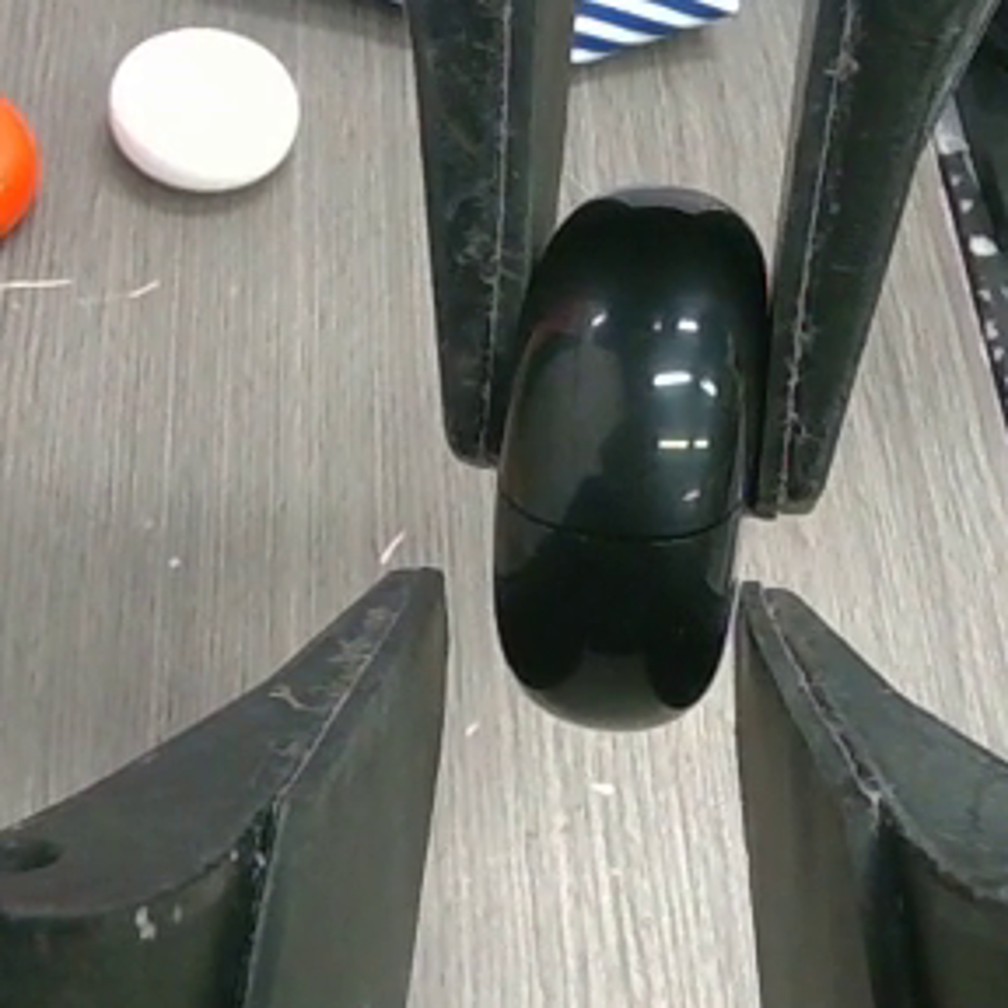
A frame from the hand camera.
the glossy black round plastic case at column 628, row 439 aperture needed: 0.020 meters
